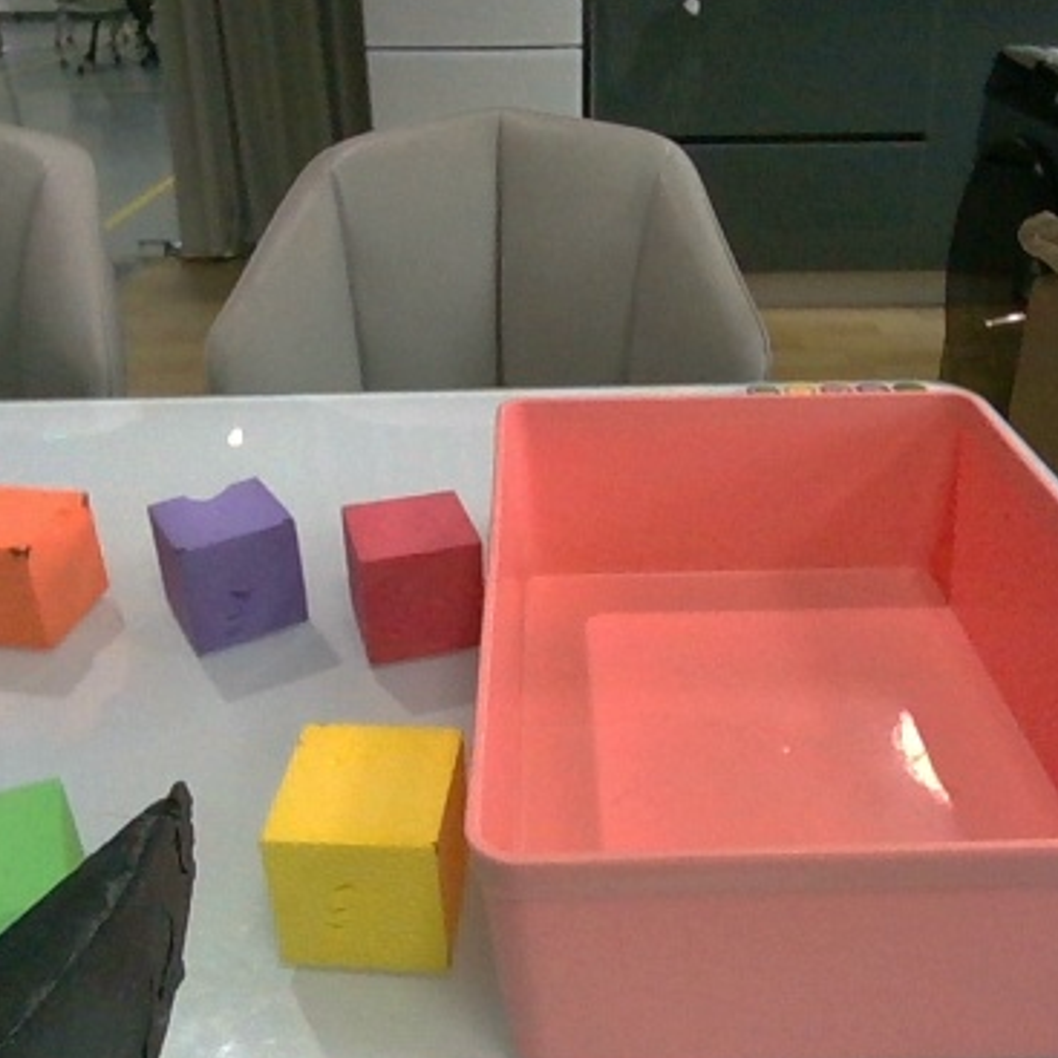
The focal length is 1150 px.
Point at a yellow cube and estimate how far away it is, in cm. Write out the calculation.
Position in the image: (364, 851)
Opposite edges: (363, 727), (363, 967)
Size in pixels = 967 - 727 = 240 px
Real size ≈ 8.4 cm
Depth = focal length * real size / size in pixels = 1150 * 8.4 / 240 = 40.2 cm
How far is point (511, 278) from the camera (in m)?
1.056
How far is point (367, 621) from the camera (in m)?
0.558
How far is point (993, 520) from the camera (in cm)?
55.6
